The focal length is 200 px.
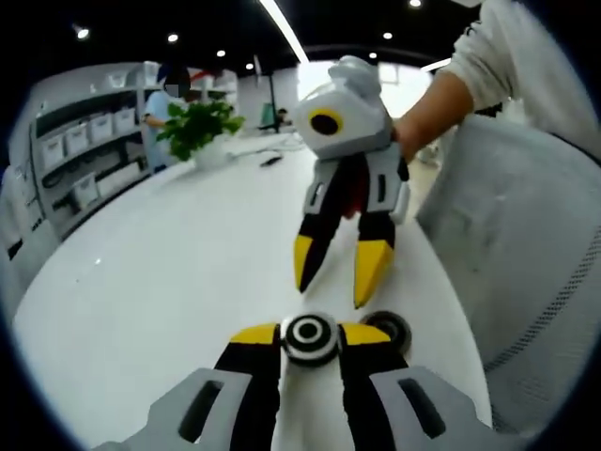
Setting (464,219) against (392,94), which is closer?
(464,219)

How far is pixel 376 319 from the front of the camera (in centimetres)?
12.8

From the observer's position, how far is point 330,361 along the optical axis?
120 millimetres

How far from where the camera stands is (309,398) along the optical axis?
97 millimetres

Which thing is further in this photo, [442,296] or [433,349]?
[442,296]

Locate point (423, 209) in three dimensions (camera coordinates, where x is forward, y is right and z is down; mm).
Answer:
(275, 185, -32)

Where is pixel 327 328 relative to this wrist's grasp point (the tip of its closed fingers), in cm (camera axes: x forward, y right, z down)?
(1.1, 1.2, 1.0)

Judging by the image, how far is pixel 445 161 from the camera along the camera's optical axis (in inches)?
9.18

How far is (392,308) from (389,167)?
0.390 feet

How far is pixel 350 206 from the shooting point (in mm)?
203

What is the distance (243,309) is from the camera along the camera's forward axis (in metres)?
0.17

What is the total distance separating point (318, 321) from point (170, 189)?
0.66 meters

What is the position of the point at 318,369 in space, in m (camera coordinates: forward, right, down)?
(0.116, 0.009, 0.098)

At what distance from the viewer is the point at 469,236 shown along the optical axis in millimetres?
191

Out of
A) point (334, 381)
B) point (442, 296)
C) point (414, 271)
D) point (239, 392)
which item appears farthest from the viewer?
point (414, 271)

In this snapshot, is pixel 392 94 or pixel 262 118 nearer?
pixel 262 118

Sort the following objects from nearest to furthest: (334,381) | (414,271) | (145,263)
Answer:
1. (334,381)
2. (414,271)
3. (145,263)

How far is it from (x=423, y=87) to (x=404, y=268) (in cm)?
581.7

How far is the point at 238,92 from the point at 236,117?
4605mm

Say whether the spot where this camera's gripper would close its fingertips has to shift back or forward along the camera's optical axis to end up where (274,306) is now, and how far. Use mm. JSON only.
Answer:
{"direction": "forward", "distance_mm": 53}

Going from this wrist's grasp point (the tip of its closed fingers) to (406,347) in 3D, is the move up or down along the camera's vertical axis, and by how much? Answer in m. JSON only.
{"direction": "down", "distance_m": 0.020}

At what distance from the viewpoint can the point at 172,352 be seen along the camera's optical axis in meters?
0.12

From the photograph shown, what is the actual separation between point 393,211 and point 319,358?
0.11 m

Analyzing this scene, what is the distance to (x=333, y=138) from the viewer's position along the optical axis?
0.15 m

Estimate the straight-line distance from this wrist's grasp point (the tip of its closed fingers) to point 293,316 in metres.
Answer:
0.03

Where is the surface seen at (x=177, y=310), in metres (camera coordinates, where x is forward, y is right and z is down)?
(0.162, -0.131, 0.082)

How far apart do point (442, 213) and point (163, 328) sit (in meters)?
0.38
